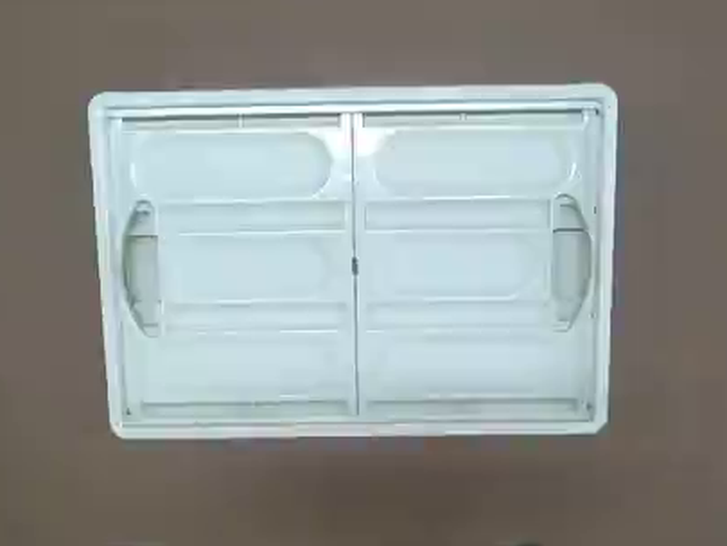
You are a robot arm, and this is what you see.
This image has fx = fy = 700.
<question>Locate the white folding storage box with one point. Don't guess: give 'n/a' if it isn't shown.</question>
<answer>(352, 261)</answer>
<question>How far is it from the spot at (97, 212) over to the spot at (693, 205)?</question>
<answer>Approximately 497 millimeters</answer>
